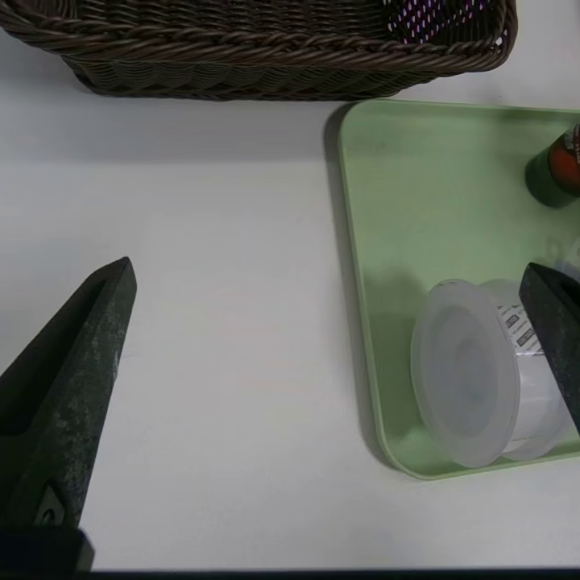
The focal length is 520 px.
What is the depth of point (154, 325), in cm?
32.1
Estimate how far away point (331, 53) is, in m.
0.280
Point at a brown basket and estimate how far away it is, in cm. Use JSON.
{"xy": [210, 49], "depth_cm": 26.3}
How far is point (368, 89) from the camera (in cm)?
36.5
